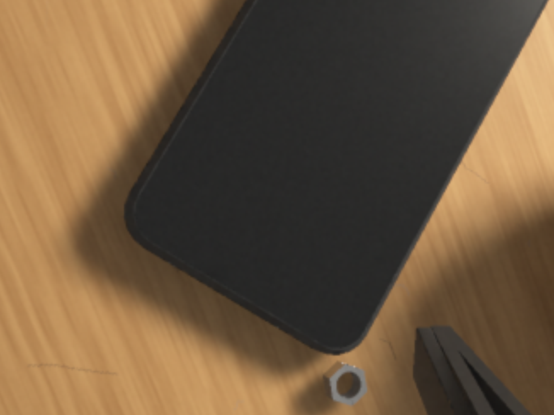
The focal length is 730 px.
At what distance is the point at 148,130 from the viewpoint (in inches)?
6.98

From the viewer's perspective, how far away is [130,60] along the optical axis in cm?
17.6

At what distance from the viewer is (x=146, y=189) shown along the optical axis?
168mm

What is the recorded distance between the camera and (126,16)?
6.95 inches

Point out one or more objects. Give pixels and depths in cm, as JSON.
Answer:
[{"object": "nut", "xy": [356, 388], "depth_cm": 18.9}, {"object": "phone", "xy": [357, 77], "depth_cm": 18.6}]

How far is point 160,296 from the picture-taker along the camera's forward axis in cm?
17.7

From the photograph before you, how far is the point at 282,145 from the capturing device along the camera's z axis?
7.06 inches

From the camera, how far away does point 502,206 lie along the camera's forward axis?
0.682 feet
